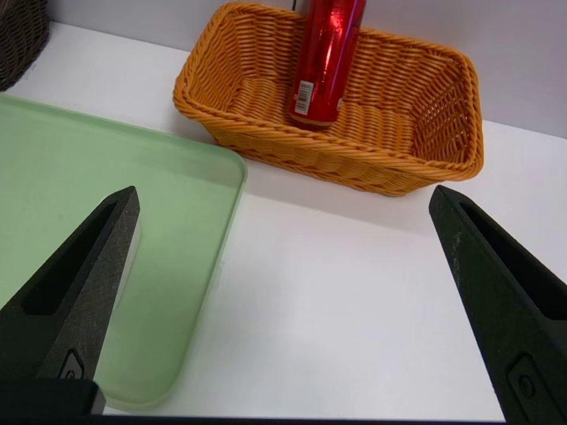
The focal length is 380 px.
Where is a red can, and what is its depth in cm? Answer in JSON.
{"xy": [321, 89], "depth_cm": 41.0}
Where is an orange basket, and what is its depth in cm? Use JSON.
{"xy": [416, 140], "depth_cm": 45.3}
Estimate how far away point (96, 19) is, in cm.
53.2
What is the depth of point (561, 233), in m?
0.42
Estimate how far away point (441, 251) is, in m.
0.39
